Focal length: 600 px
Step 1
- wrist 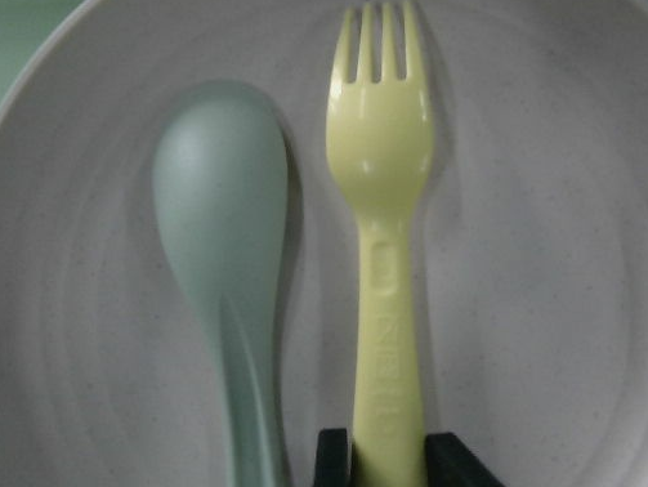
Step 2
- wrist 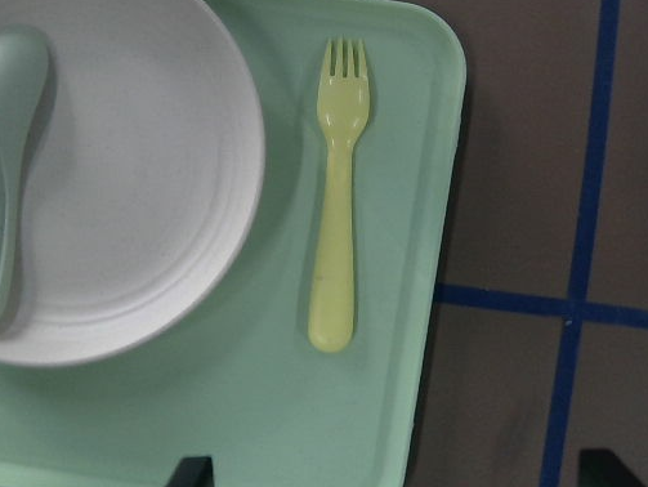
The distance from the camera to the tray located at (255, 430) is 0.293 m.
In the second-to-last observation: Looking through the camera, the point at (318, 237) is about 0.165 m away.
